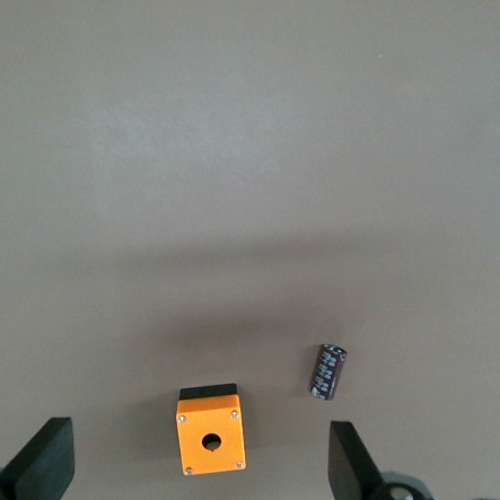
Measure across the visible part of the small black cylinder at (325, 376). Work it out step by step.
True span ≈ 6.7 cm
Endpoints: (319, 398), (335, 345)
Apparent span = sqrt((335 - 319)^2 + (398 - 345)^2) = 55 px
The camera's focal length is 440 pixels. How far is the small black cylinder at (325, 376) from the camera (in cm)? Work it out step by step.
Distance = focal length * true span / apparent span = 440 * 6.7 / 55 = 53.6 cm
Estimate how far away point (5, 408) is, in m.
0.533
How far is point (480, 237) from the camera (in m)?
0.529
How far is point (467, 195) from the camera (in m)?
0.518
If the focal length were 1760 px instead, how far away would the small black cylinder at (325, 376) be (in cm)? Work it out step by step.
Distance = focal length * true span / apparent span = 1760 * 6.7 / 55 = 214.4 cm
